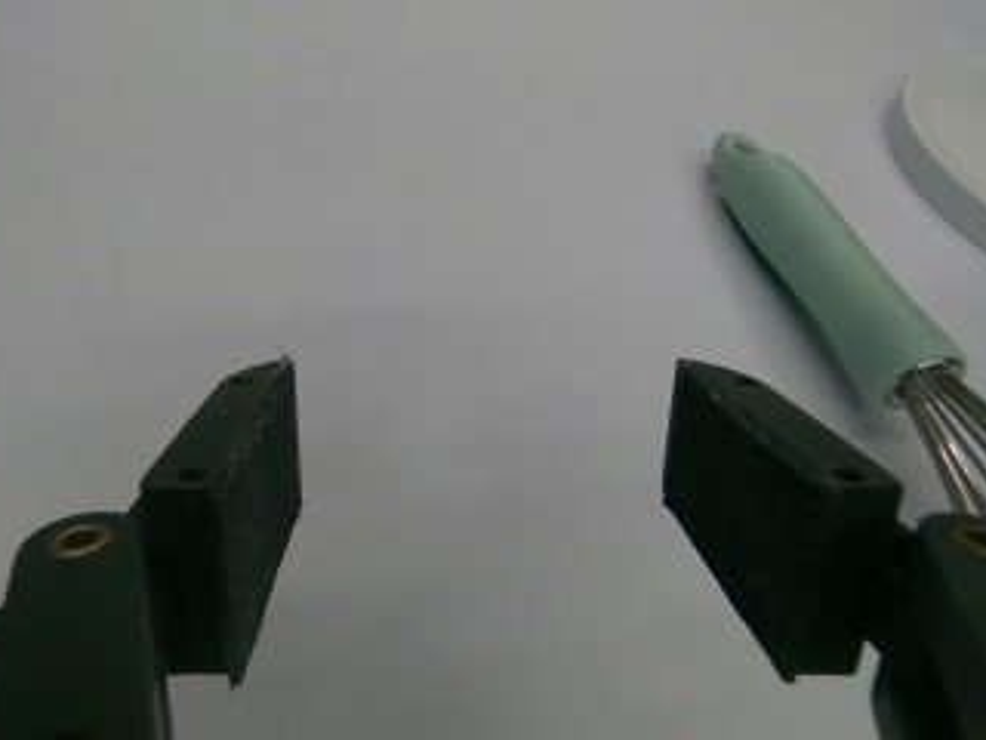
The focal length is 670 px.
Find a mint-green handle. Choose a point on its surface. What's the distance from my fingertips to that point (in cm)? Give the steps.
Where the fingertips would meet: pixel (470, 414), depth ≈ 11.4 cm
Mint-green handle: pixel (885, 340), depth ≈ 16.7 cm
Forward = object depth − fingertip depth = 16.7 − 11.4 = 5.3 cm
Right of the fingertips ≈ 10.9 cm
Down from the fingertips ≈ -1.5 cm
Straight-line distance = √(forward² + right² + down²) = √(5.3² + 10.9² + (-1.5)²) = 12.2 cm
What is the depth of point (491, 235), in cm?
21.2
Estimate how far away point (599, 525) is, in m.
0.152
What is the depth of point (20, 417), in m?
0.154
